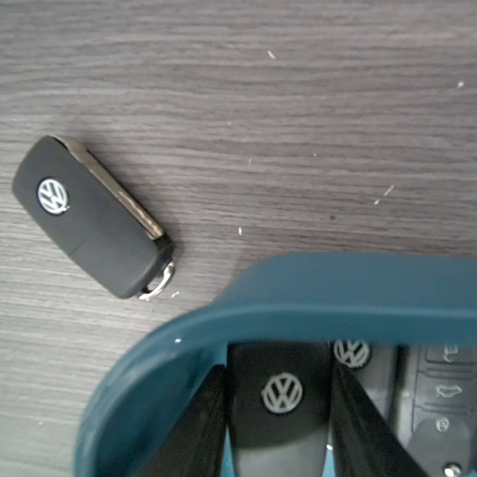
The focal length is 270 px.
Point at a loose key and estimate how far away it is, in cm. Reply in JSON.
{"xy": [94, 223], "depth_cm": 10.1}
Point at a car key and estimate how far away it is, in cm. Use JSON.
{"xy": [279, 429], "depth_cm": 7.8}
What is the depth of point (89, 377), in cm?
13.8
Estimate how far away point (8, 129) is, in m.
0.114
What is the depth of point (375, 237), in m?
0.104
